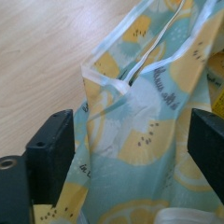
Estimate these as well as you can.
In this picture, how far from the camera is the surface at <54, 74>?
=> Roughly 0.209 m.
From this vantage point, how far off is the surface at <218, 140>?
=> Its depth is about 0.077 m.
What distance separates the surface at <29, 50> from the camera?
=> Around 0.230 m.
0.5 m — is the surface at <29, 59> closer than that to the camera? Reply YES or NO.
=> YES
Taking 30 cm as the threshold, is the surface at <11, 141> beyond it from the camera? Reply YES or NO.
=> NO
